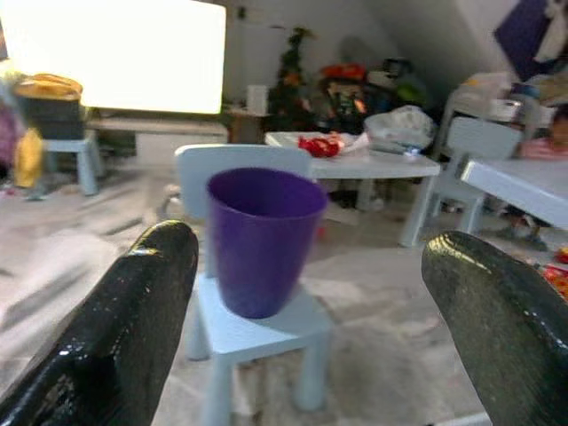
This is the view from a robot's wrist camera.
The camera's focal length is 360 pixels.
Comparing how far the spot at [528, 277] and the spot at [430, 250] are from the camera, the farther is the spot at [430, 250].
The spot at [117, 303] sits 61 mm from the camera.
In the real scene, the spot at [255, 266] and the spot at [117, 303] are separated by 770 mm, point to point.
In the real scene, the spot at [287, 357] and the spot at [430, 250] are separated by 1164 mm, point to point.
Of the spot at [255, 266] and the spot at [498, 328], the shallower in depth is the spot at [498, 328].
The camera depth at the spot at [287, 357] is 1166 mm.
The camera sees the spot at [145, 261] at a depth of 73 mm.
